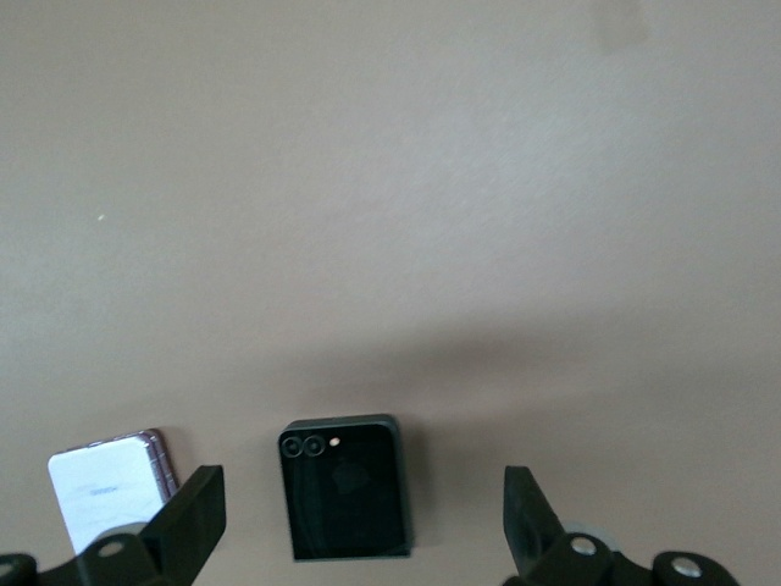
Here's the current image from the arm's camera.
Question: Grasp planning: width of the small black phone (centimetres)? Spell it out.
Answer: Seven centimetres

Question: How far does the camera sit from the small black phone (centimetres)? Spell it out.
Answer: Twenty-seven centimetres

